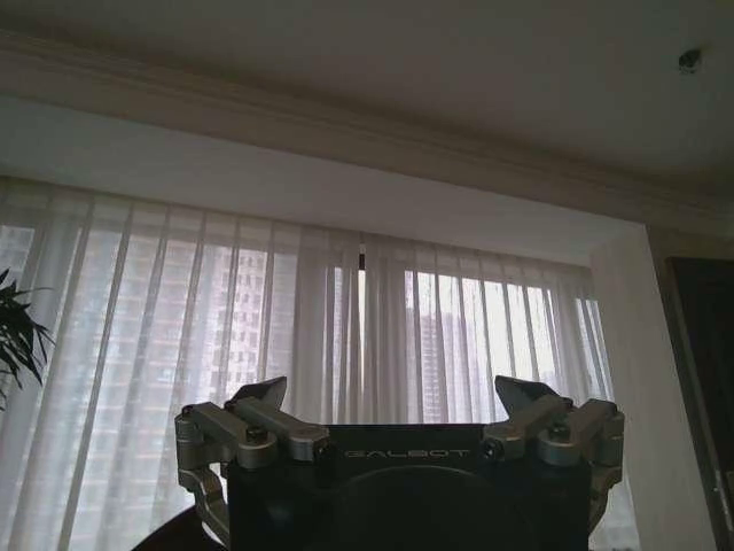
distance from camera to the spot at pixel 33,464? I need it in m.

1.91 m.

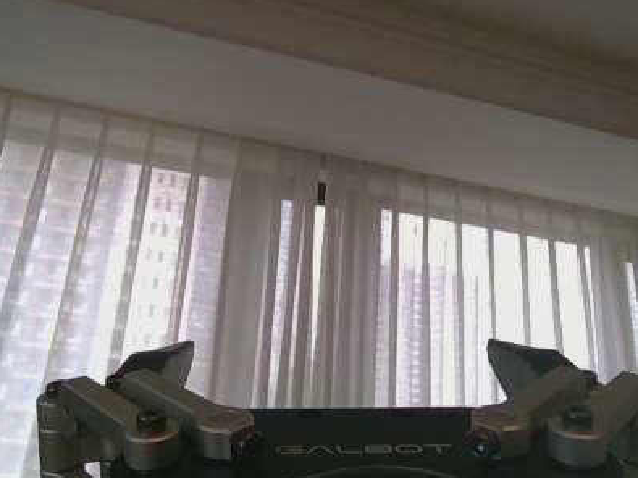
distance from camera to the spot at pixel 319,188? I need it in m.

2.80 m.

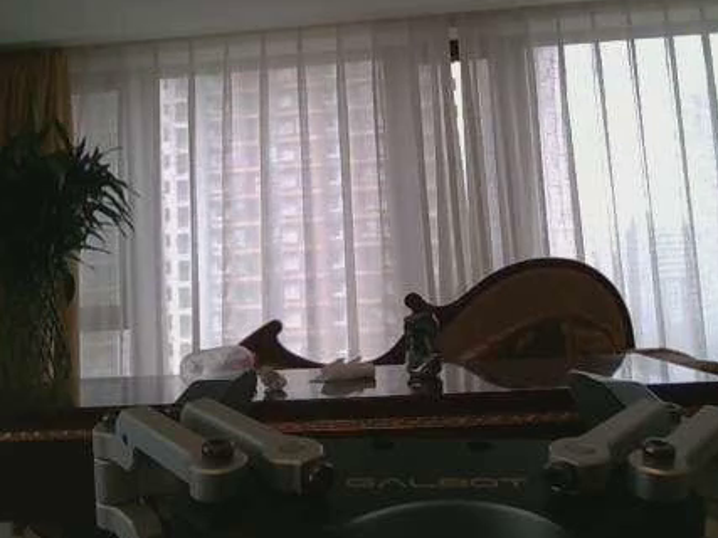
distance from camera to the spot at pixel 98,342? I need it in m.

3.24 m.

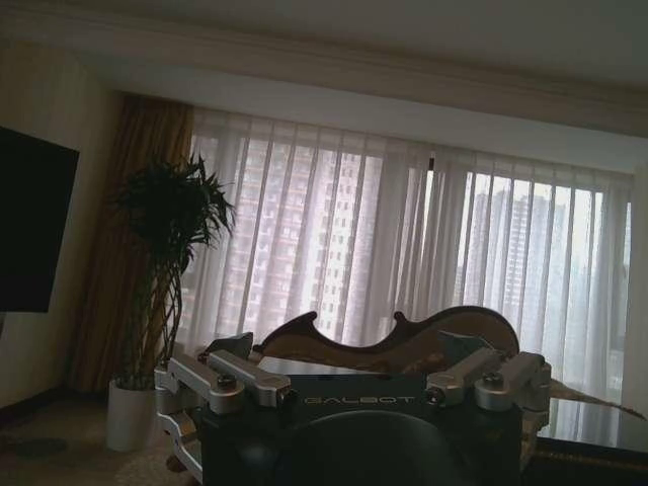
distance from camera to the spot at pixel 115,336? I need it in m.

2.82 m.

